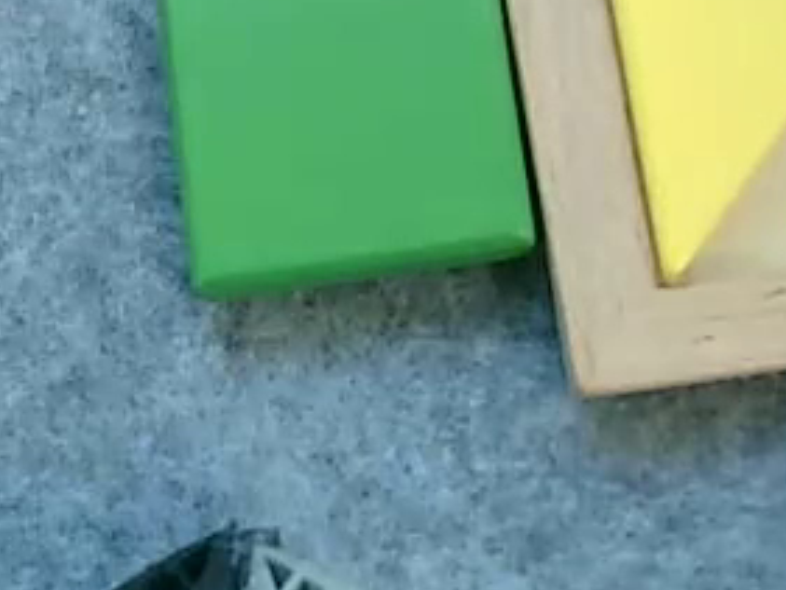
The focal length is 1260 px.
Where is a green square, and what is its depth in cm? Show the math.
Location: (348, 110)
Edges: (171, 134), (514, 83)
Size in the image = sqrt((514 - 171)^2 + (134 - 83)^2) = 347 px
Physical size ≈ 3.4 cm
Distance = focal length * physical size / size in the image = 1260 * 3.4 / 347 = 12.3 cm
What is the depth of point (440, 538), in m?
0.13
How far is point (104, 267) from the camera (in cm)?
13.5
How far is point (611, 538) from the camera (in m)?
0.13
